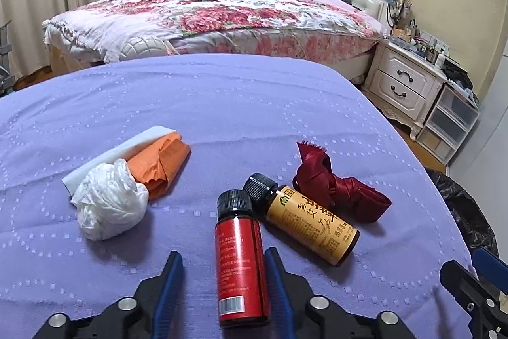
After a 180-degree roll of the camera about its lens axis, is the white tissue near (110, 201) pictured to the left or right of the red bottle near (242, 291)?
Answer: Right.
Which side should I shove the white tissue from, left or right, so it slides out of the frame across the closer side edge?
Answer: Right.
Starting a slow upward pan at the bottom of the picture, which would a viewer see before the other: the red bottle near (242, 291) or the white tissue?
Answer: The red bottle.
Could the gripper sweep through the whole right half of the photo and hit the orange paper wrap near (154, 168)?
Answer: No.
